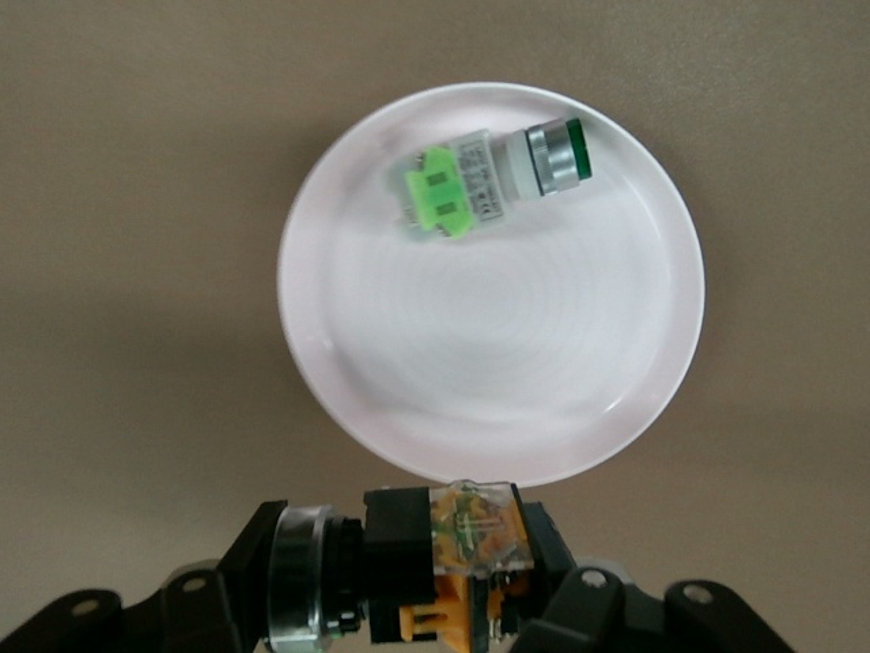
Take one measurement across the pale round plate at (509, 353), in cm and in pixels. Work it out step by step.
Real size ≈ 18.5 cm
Edge pixels: (279, 272), (703, 294)
Apparent size = √((703 − 279)² + (294 − 272)²) = 425 px
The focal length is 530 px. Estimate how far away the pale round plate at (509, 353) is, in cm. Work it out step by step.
Depth = focal length × real size ÷ apparent size = 530 × 18.5 ÷ 425 = 23.1 cm
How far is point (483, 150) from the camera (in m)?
0.197
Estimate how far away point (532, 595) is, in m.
0.123
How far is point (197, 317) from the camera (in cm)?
28.3
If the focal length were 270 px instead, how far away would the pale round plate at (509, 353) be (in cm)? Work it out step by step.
Depth = focal length × real size ÷ apparent size = 270 × 18.5 ÷ 425 = 11.8 cm
